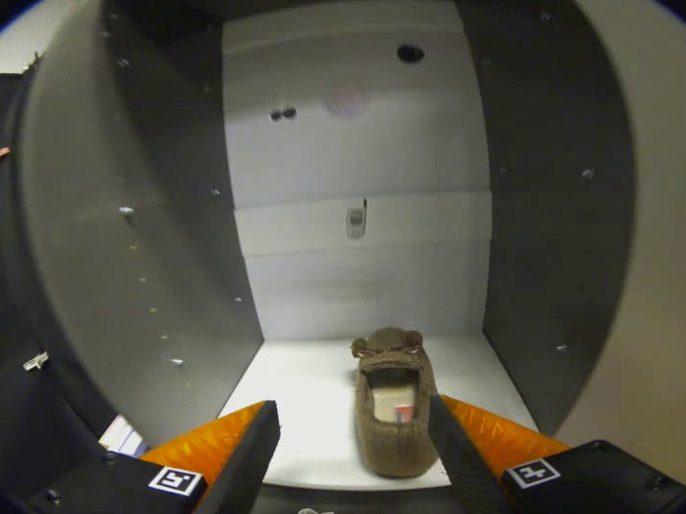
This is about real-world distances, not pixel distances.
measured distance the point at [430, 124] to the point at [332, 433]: 44 centimetres.
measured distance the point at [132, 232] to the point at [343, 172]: 27 centimetres.
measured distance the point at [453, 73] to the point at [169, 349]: 50 centimetres.
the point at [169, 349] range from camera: 25 centimetres.
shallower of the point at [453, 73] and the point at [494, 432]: The point at [494, 432].
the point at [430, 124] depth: 37 centimetres.
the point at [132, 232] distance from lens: 22 centimetres.
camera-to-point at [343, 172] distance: 40 centimetres.
